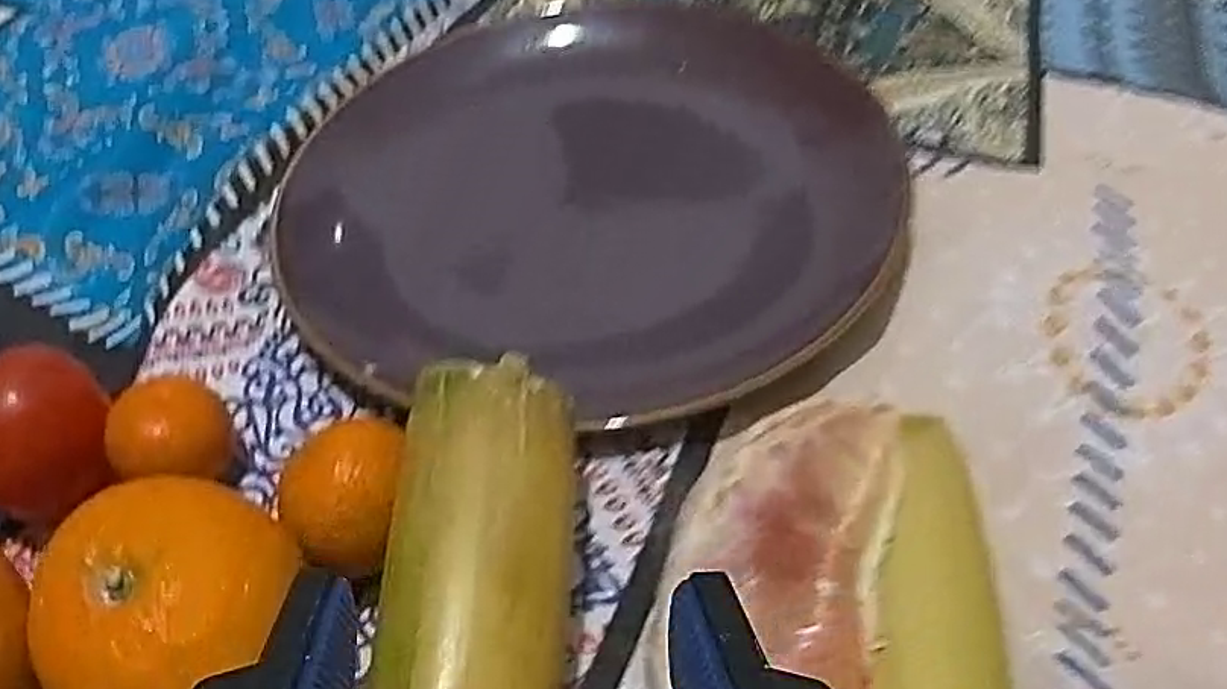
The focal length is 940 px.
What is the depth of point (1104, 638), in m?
0.17
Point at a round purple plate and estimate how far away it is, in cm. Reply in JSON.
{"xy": [637, 199], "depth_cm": 28.2}
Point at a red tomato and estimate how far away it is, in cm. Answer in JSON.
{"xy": [29, 418], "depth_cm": 21.7}
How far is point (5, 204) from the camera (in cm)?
34.8
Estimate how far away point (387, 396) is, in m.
0.23
